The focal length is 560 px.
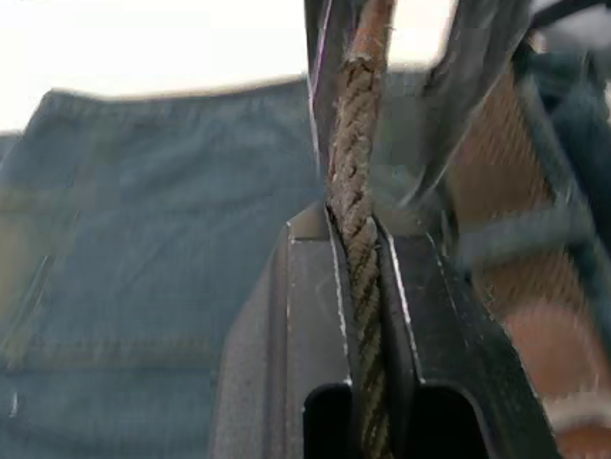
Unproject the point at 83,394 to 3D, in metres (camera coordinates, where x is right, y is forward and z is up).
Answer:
(-0.087, 0.225, -0.065)

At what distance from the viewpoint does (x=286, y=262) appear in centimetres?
7.1

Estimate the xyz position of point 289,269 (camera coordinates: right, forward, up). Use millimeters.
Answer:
(-2, 69, -5)

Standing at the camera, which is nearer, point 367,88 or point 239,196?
point 367,88

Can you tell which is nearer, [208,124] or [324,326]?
[324,326]

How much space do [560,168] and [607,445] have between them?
0.090 meters

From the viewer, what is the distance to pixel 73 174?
311mm

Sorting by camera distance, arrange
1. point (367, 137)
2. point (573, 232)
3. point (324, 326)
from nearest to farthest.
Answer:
point (324, 326)
point (367, 137)
point (573, 232)

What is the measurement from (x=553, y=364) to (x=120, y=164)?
0.243 metres

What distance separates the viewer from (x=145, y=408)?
0.707ft

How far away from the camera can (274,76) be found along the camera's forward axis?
33.5cm

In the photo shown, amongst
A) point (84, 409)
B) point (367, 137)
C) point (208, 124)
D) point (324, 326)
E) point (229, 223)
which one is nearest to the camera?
point (324, 326)

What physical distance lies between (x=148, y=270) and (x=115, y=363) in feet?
0.151

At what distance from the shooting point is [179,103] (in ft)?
1.098

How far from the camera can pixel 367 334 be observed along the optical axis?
0.226 ft

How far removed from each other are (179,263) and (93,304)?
4.2cm

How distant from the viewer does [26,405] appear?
225mm

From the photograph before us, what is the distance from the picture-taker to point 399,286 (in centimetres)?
6.7

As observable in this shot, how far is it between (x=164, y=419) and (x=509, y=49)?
173mm

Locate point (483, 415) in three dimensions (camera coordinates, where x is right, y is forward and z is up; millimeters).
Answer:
(18, 57, -18)

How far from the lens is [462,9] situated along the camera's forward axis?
0.356ft

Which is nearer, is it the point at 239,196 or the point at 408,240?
the point at 408,240

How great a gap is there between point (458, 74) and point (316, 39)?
0.029 meters
